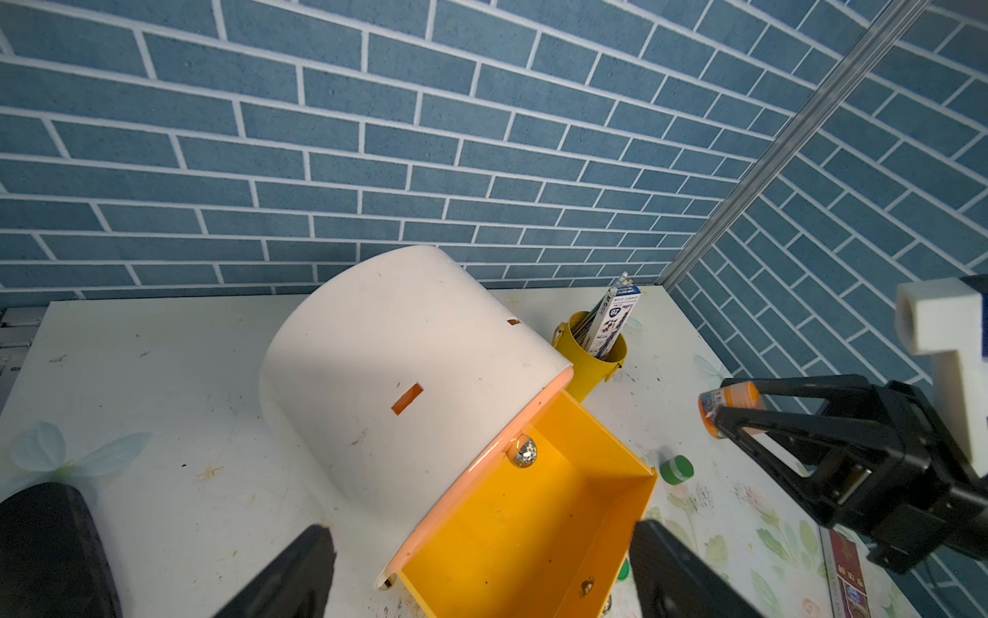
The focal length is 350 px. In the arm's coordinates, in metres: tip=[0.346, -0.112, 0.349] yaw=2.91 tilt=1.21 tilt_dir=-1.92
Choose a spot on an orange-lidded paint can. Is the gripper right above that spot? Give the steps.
Orange-lidded paint can: pixel (729, 399)
Spot straight below the gripper: below the picture
Gap right in the picture ≈ 0.206 m
Gap up in the picture ≈ 0.106 m
Picture right, in the arm's axes = (cos(yaw), sin(yaw)) = (cos(2.91), sin(2.91)) = (-0.973, 0.230)
Picture up, in the arm's axes = (-sin(yaw), cos(yaw)) = (-0.230, -0.973)
Move = gap right × picture right + gap up × picture up = 0.206 × (-0.973, 0.230) + 0.106 × (-0.230, -0.973) = (-0.225, -0.056) m
New position = tip + move = (0.346, -0.112) + (-0.225, -0.056) = (0.121, -0.168) m
Distance to move = √((-0.225)² + (-0.056)²) = 0.232 m
Lined up (within 0.02 m)? 0.232 ≥ 0.02, so no
